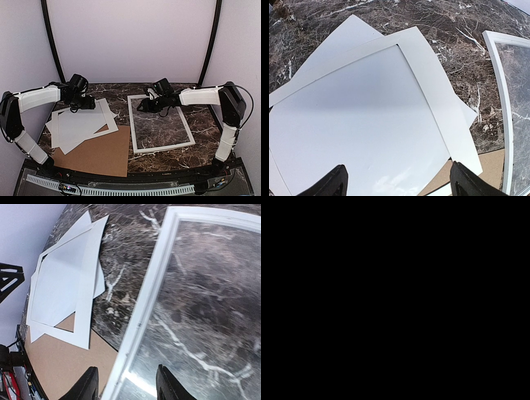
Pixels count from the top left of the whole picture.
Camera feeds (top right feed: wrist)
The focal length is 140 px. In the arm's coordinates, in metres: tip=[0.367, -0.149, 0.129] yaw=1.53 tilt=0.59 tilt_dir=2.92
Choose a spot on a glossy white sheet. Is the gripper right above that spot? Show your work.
Glossy white sheet: at (358, 131)
Going straight down, the gripper lands at: (390, 146)
Gap right in the picture ≈ -0.048 m
Gap up in the picture ≈ 0.024 m
Picture right, in the arm's axes = (cos(yaw), sin(yaw)) = (cos(1.53), sin(1.53)) = (0.041, 0.999)
Picture up, in the arm's axes = (-sin(yaw), cos(yaw)) = (-0.999, 0.041)
Move = gap right × picture right + gap up × picture up = -0.048 × (0.041, 0.999) + 0.024 × (-0.999, 0.041) = (-0.026, -0.047) m
Target = tip + move = (0.367, -0.149) + (-0.026, -0.047) = (0.341, -0.196) m
Length of the move = √((-0.026)² + (-0.047)²) = 0.054 m
Lined up (within 0.02 m)? 0.054 ≥ 0.02, so no
